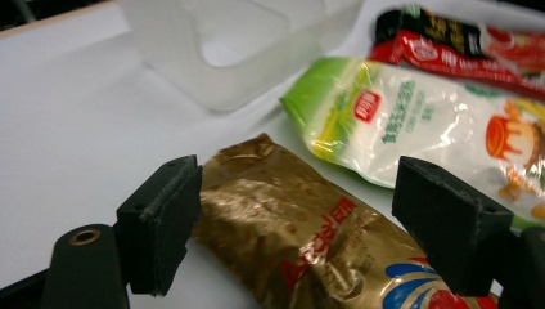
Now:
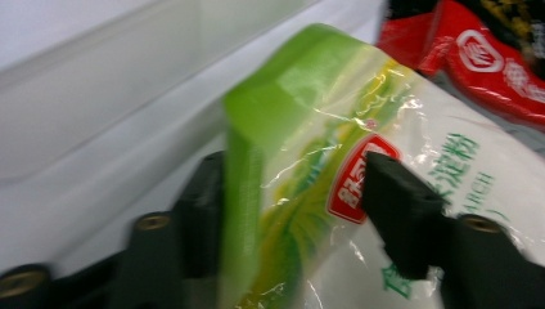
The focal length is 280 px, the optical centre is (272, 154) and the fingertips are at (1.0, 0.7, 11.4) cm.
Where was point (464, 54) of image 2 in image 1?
[416, 53]
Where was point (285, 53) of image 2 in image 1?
[310, 70]
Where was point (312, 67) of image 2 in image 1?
[326, 72]
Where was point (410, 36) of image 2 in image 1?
[385, 50]
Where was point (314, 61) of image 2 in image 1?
[325, 70]
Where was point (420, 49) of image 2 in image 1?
[390, 53]
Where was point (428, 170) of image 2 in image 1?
[394, 97]
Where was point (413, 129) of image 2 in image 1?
[384, 84]
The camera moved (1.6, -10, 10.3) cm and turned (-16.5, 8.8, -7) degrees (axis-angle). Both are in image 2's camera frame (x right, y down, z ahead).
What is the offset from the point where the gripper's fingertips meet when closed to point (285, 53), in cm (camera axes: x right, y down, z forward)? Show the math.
In image 1: (310, 70)
Lens distortion: small
Corrected for the turn = (310, 70) rotated by (16.5, -8.8, 7) degrees = (285, -24)
Parallax in y = -24 − 53 = -77 px
Pixels from centre = -24 − 154 = -178 px
Depth = (focal length × move down − pixels from centre × move ahead) / parallax = (280 × (-10) − (-178) × 10.3) / (-77) = (-2800 − (-1833.4)) / (-77) = -966.6 / (-77) = 12.6 cm
Right of the camera = (x − centre x) × depth / focal length = (285 − 272) × 12.6 / 280 = 0.6 cm
Down from the camera = (y − centre y) × depth / focal length = (53 − 154) × 12.6 / 280 = -4.5 cm
From the fingertips = (right, down, depth) − fingertips = (0.6, -4.5, 12.6) − (1.0, 0.7, 11.4) = (-0.4, -5.2, 1.2) cm
Would the fingertips close on that exact spot? no
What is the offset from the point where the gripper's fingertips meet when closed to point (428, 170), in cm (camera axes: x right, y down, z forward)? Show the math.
In image 1: (394, 97)
Lens distortion: small
Corrected for the turn = (394, 97) rotated by (16.5, -8.8, 7) degrees = (366, 26)
Parallax in y = 26 − 170 = -144 px
Pixels from centre = 26 − 154 = -128 px
Depth = (focal length × move down − pixels from centre × move ahead) / parallax = (280 × (-10) − (-128) × 10.3) / (-144) = (-2800 − (-1318.4)) / (-144) = -1481.6 / (-144) = 10.3 cm
Right of the camera = (x − centre x) × depth / focal length = (428 − 272) × 10.3 / 280 = 5.7 cm
Down from the camera = (y − centre y) × depth / focal length = (170 − 154) × 10.3 / 280 = 0.6 cm
From the fingertips = (right, down, depth) − fingertips = (5.7, 0.6, 10.3) − (1.0, 0.7, 11.4) = (4.7, -0.1, -1.1) cm
Would the fingertips close on that exact spot? maybe
